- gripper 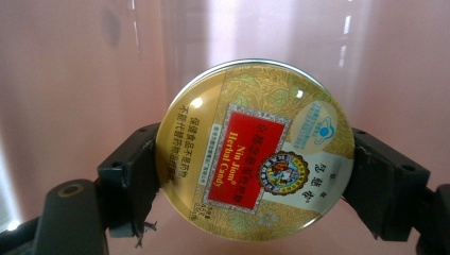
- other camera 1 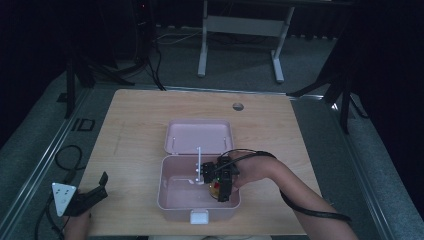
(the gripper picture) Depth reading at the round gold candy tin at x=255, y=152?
7.8 cm
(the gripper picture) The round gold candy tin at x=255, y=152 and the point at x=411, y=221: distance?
5.0 cm
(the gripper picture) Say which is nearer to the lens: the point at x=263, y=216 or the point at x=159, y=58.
The point at x=263, y=216
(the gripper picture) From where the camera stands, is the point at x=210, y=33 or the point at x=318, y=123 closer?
The point at x=318, y=123
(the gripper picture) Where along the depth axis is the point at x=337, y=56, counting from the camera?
16.4 cm
